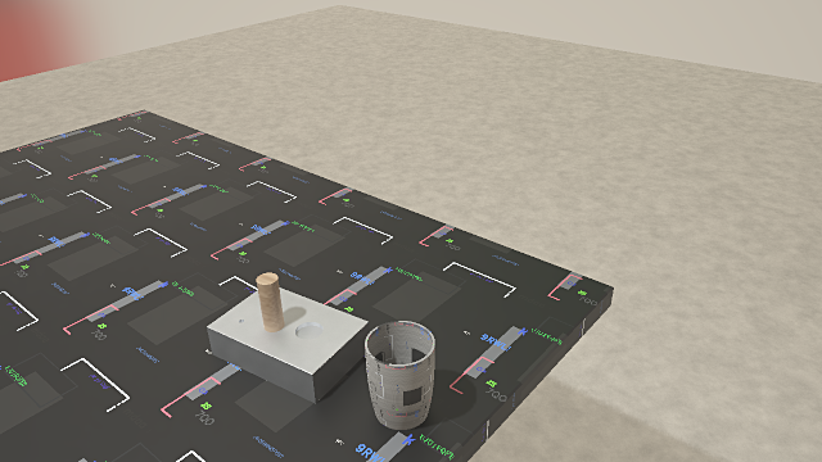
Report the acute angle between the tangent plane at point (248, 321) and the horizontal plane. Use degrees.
1
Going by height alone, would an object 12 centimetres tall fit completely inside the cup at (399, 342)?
nope
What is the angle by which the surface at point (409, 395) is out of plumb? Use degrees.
3
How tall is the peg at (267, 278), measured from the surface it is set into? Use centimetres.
6
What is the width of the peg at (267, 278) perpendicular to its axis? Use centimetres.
2
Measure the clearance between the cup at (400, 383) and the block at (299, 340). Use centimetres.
4
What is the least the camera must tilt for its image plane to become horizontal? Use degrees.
60
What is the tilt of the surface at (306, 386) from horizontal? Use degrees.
90
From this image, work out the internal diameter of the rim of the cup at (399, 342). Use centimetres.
6
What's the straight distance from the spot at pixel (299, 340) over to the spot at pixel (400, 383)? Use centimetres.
13
